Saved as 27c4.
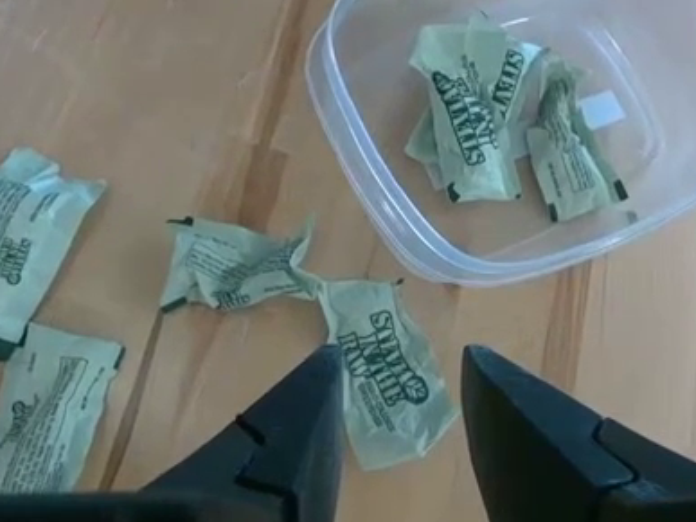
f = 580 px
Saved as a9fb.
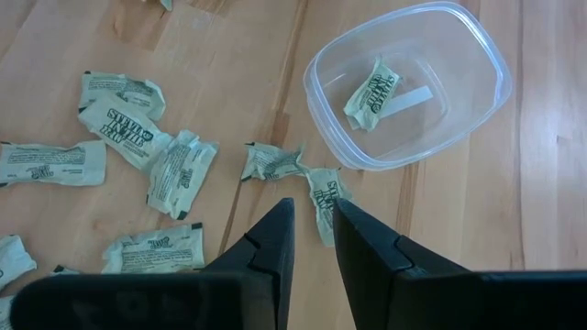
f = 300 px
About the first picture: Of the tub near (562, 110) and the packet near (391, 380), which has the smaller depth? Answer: packet
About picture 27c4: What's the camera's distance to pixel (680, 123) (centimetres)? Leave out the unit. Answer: 22.0
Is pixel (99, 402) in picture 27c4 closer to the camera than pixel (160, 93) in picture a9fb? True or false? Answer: True
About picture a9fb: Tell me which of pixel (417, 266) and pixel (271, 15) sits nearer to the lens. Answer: pixel (417, 266)
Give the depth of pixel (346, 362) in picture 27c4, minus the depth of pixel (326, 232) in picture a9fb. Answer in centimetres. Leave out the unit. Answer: -3.3
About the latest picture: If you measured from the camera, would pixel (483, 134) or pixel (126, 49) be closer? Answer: pixel (126, 49)
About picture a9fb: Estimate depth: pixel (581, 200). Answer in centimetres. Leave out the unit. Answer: 25.7
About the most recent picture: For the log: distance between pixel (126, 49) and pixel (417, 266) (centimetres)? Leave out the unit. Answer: 23.5
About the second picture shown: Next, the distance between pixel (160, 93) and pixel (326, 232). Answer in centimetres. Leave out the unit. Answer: 14.9
